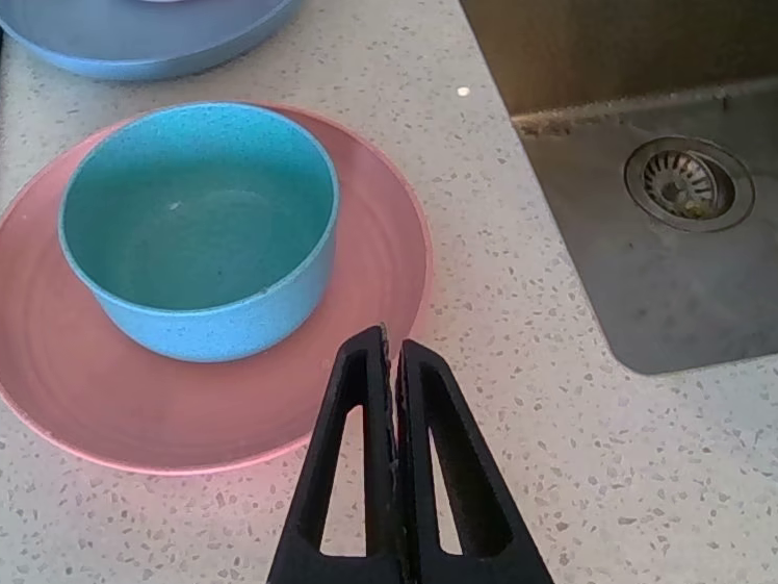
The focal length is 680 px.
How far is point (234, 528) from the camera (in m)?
0.23
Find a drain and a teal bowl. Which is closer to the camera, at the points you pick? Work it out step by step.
Drain: pixel (689, 183), depth ≈ 55.8 cm
Teal bowl: pixel (199, 209), depth ≈ 27.3 cm
Compare the depths: 27.3 < 55.8
Closer: teal bowl
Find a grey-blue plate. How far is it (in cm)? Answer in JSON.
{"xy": [115, 40], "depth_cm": 34.4}
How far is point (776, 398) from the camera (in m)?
0.25
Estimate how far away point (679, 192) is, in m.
0.55
